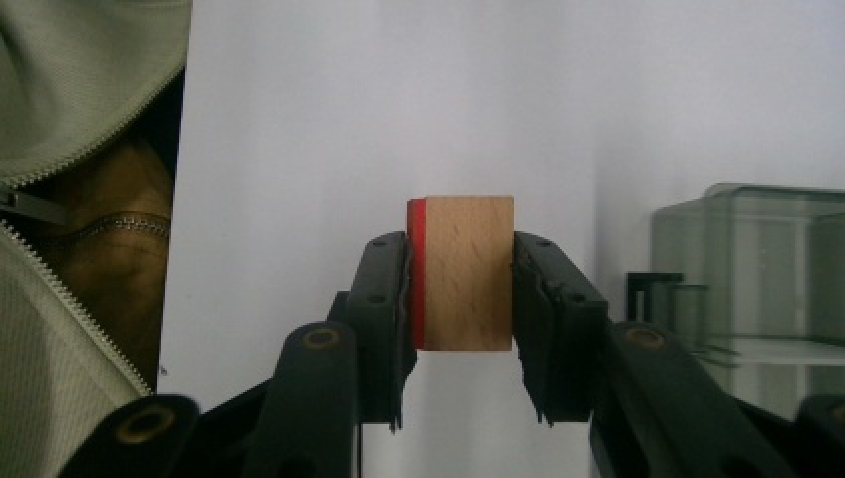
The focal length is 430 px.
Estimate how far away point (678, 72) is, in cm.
16.8
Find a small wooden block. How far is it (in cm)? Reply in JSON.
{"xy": [469, 289], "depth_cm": 8.4}
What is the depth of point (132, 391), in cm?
16.4
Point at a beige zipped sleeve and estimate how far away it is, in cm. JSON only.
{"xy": [68, 98], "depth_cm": 19.0}
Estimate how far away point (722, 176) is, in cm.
16.7
